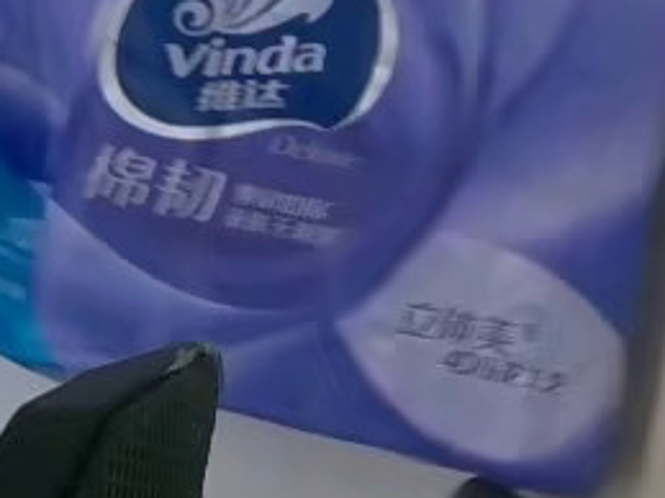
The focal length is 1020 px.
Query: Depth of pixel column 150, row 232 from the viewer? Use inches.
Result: 17.4 in
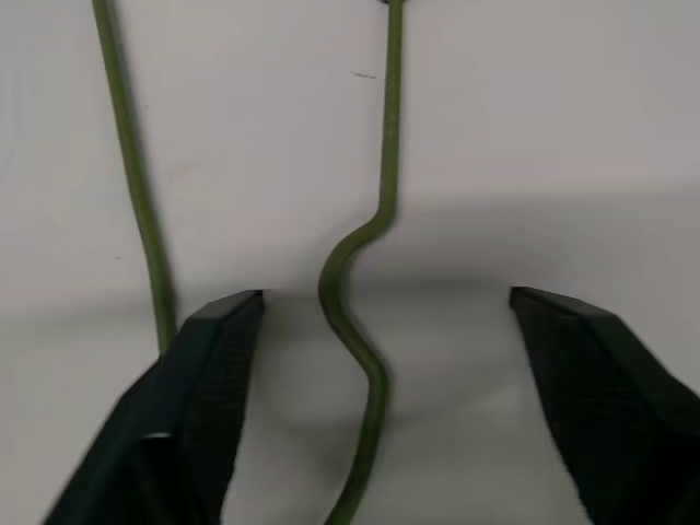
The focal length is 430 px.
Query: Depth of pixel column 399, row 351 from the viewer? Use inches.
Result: 3.9 in
